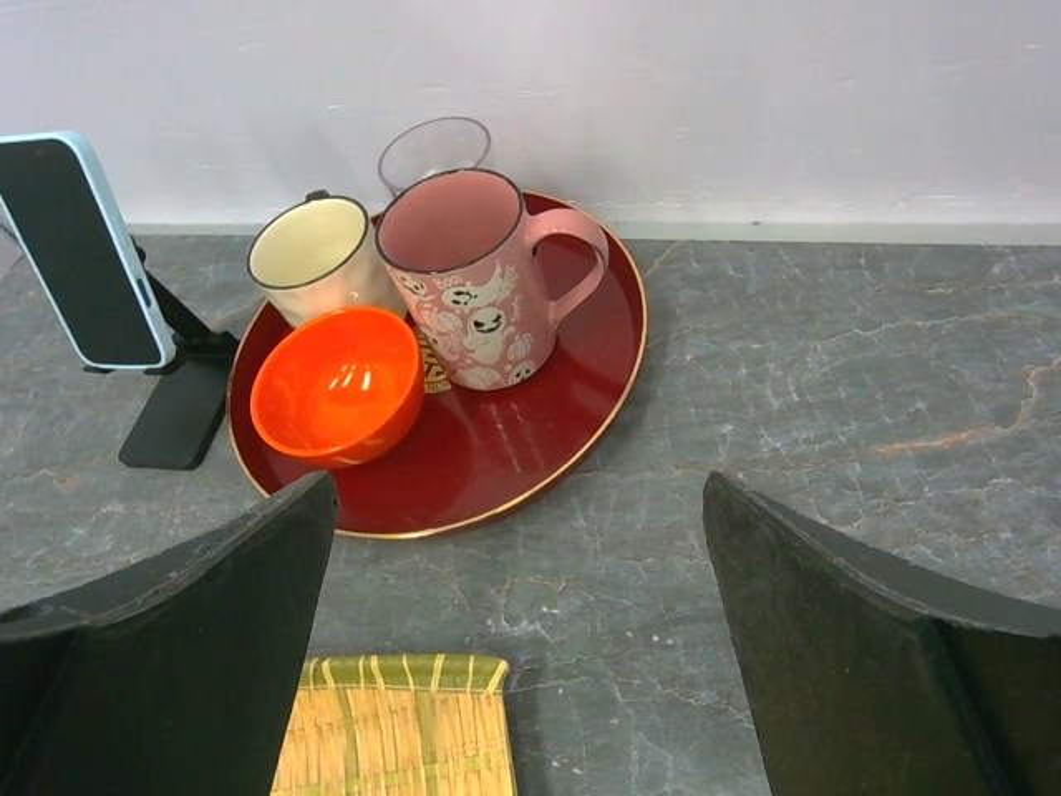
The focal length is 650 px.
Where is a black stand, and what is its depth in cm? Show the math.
Location: (174, 430)
Opposite edges: (167, 467), (192, 313)
Apparent size = √((192 − 167)² + (467 − 313)²) = 156 px
Real size ≈ 11.6 cm
Depth = focal length × real size ÷ apparent size = 650 × 11.6 ÷ 156 = 48.3 cm
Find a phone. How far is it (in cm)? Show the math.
Location: (57, 198)
Opposite edges: (29, 135), (128, 369)
Apparent size = √((128 − 29)² + (369 − 135)²) = 254 px
Real size ≈ 14.9 cm
Depth = focal length × real size ÷ apparent size = 650 × 14.9 ÷ 254 = 38.1 cm
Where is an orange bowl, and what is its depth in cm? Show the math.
Location: (337, 393)
Opposite edges: (251, 409), (422, 369)
Apparent size = √((422 − 251)² + (409 − 369)²) = 176 px
Real size ≈ 11.2 cm
Depth = focal length × real size ÷ apparent size = 650 × 11.2 ÷ 176 = 41.4 cm
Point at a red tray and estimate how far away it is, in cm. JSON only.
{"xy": [481, 455], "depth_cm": 40.9}
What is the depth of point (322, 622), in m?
0.377
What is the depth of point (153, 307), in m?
0.414
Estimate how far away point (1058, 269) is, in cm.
40.2
